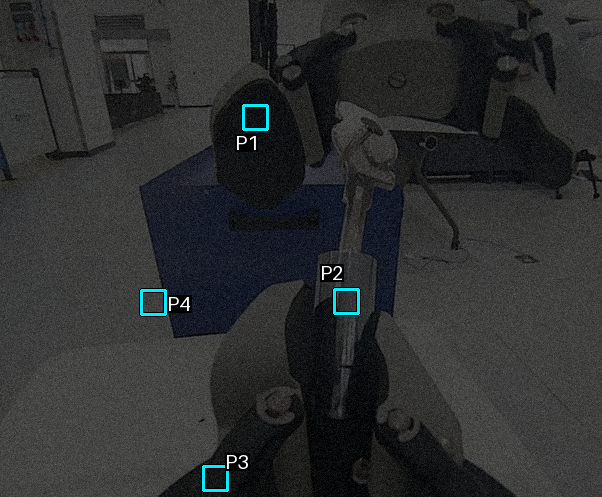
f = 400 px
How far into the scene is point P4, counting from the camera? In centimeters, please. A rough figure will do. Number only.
203
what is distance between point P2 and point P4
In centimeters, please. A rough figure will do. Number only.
207
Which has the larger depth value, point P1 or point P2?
point P1
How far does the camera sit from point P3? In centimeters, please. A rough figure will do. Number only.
7
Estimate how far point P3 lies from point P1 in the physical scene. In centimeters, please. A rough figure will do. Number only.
15
